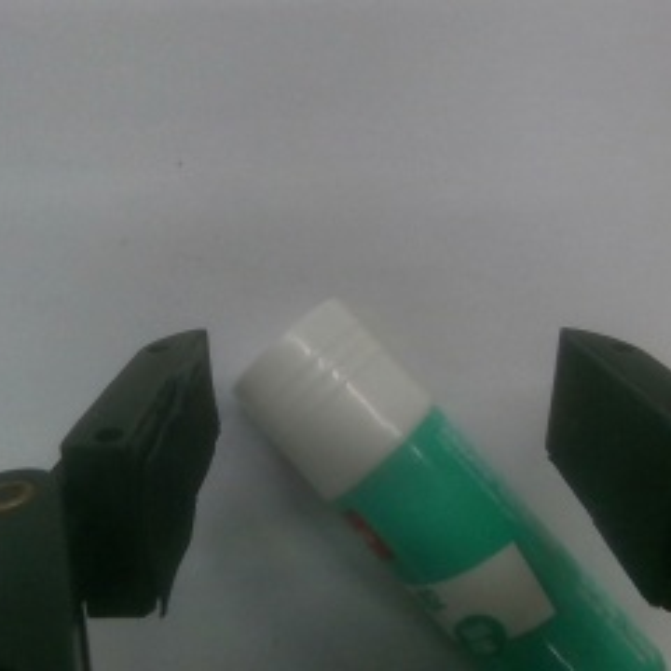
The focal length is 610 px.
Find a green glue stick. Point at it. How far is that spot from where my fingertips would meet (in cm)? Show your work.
Where the fingertips would meet: pixel (376, 375), depth ≈ 11.4 cm
Green glue stick: pixel (417, 504), depth ≈ 9.5 cm
Forward = object depth − fingertip depth = 9.5 − 11.4 = -1.9 cm
Right of the fingertips ≈ 0.5 cm
Down from the fingertips ≈ 1.9 cm
Distance = √(forward² + right² + down²) = √((-1.9)² + 0.5² + 1.9²) = 2.7 cm
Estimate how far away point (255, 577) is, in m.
0.113
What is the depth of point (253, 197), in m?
0.130
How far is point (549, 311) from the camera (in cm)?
13.3
